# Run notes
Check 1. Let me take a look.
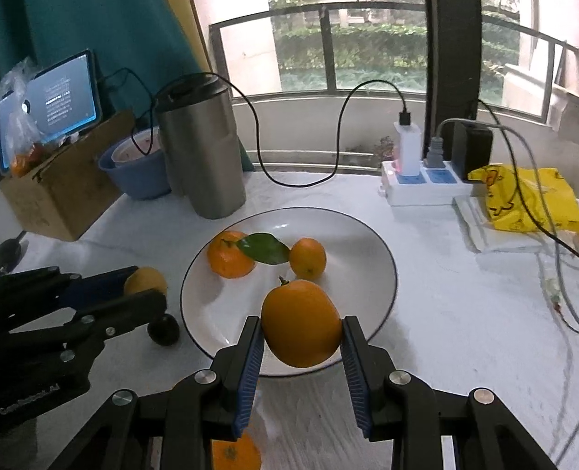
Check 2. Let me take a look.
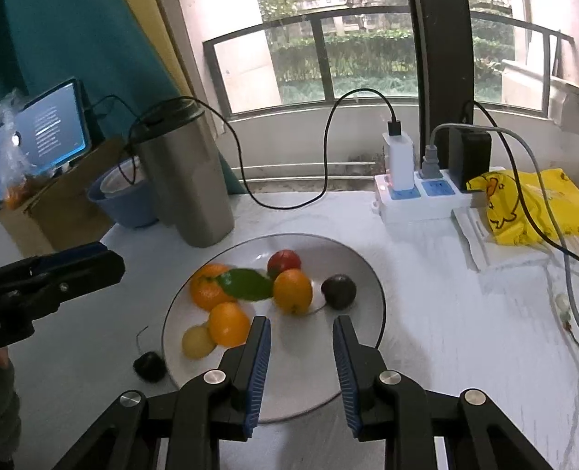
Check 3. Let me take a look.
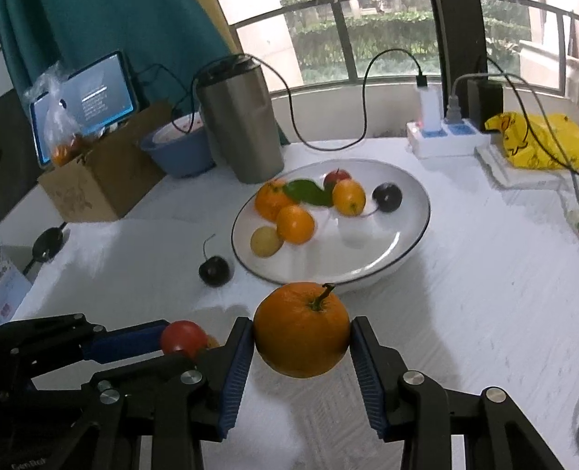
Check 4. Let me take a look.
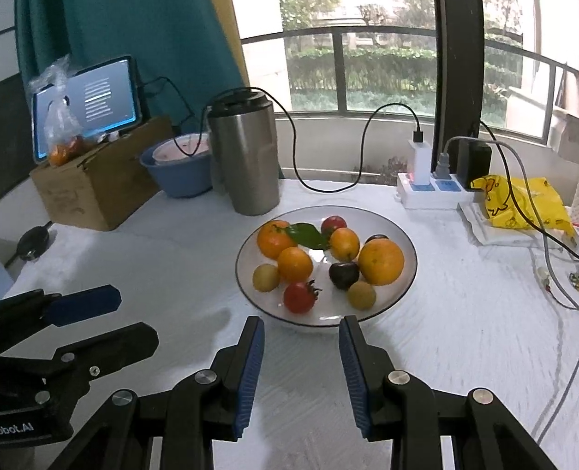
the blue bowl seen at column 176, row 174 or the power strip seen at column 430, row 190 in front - The power strip.
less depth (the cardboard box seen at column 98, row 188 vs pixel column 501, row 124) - The cardboard box seen at column 98, row 188.
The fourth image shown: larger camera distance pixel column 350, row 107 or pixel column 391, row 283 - Pixel column 350, row 107.
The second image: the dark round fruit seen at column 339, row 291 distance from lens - 21.0 centimetres.
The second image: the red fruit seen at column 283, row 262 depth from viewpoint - 24.2 centimetres.
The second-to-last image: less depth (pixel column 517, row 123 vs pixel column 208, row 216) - Pixel column 517, row 123.
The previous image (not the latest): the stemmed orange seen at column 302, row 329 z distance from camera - 10.4 centimetres.
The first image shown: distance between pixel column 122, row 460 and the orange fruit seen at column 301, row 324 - 7.7 centimetres.
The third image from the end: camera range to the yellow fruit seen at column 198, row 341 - 19.9 centimetres.
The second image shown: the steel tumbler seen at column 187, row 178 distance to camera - 28.0 centimetres.
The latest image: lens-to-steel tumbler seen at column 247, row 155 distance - 34.9 centimetres.
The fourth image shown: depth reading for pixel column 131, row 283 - 30.8 centimetres.
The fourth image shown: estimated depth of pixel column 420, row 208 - 36.6 centimetres.
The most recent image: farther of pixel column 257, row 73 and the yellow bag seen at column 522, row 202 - Pixel column 257, row 73.
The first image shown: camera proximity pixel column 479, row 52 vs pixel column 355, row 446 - Pixel column 355, row 446.
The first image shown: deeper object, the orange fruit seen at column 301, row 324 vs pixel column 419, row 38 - Pixel column 419, row 38.
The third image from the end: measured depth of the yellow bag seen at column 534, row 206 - 17.4 centimetres.
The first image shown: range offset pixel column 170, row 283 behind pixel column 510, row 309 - 9.0 centimetres.
